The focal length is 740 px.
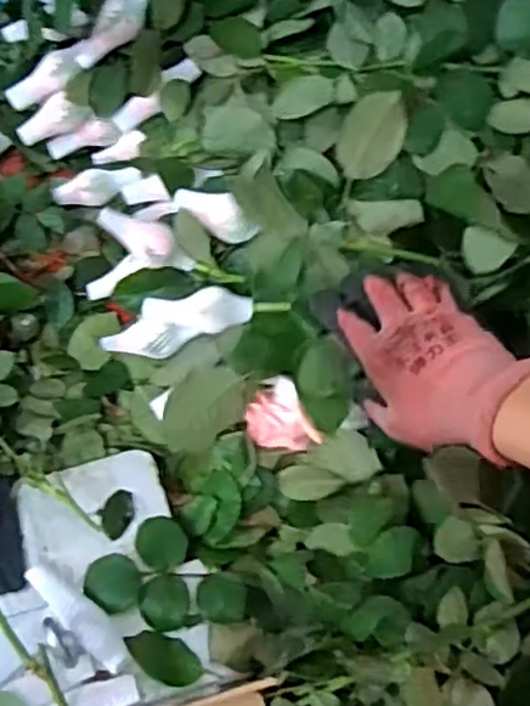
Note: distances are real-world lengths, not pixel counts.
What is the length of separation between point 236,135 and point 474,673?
41.1 cm

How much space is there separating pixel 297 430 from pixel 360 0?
0.35m

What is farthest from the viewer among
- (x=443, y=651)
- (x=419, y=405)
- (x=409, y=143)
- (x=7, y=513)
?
(x=409, y=143)

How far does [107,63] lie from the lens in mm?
639

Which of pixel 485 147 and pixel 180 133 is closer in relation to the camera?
pixel 485 147

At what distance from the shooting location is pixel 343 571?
456mm

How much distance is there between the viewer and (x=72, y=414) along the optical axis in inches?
21.86

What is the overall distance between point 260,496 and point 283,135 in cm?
29.6

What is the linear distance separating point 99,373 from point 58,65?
27.9 cm

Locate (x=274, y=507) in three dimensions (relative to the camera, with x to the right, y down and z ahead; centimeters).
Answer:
(0.5, 11.0, 54.5)

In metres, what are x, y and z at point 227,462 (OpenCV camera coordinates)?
(-0.028, 0.079, 0.548)

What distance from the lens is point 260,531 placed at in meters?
0.54

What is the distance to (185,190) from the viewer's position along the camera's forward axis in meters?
0.58

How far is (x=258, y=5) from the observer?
61.9 cm

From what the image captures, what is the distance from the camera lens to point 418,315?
1.592 ft

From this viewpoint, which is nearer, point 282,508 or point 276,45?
point 282,508

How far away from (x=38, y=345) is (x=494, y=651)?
0.39 m

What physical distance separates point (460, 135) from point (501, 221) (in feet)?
0.25

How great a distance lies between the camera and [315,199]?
1.895 ft

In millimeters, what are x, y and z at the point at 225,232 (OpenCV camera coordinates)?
(-31, -93, 571)

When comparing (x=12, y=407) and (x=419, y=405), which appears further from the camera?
(x=12, y=407)

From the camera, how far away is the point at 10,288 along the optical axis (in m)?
0.58

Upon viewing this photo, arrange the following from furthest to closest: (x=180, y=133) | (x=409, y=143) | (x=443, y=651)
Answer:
1. (x=180, y=133)
2. (x=409, y=143)
3. (x=443, y=651)
